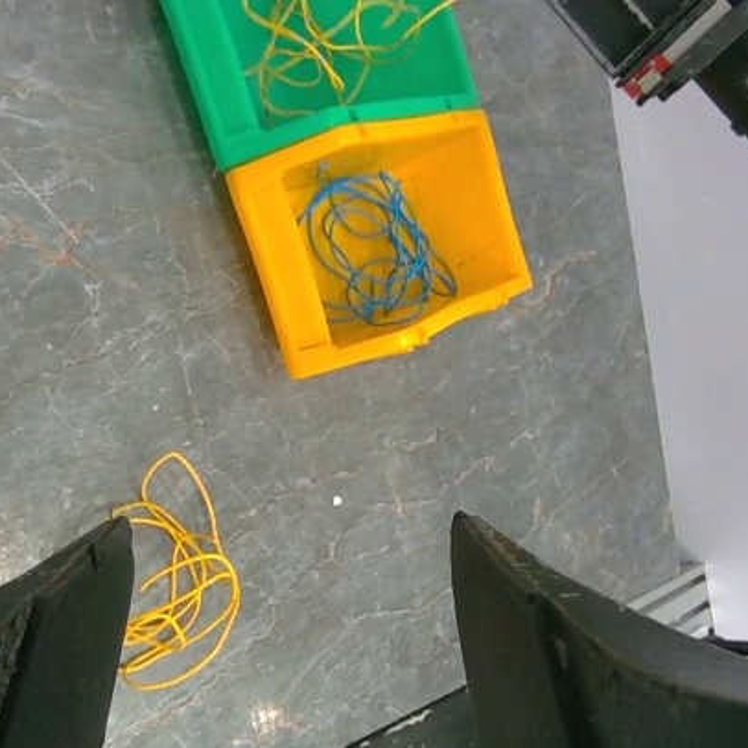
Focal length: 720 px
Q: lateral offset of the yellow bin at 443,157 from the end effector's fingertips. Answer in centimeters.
right 9.9 cm
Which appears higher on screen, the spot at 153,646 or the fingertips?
the fingertips
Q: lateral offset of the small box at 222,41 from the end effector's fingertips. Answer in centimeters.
left 3.7 cm
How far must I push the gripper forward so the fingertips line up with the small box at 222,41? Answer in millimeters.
322 mm
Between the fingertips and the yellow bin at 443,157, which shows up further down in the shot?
the fingertips
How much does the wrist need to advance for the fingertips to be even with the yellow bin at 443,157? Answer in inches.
14.6 in
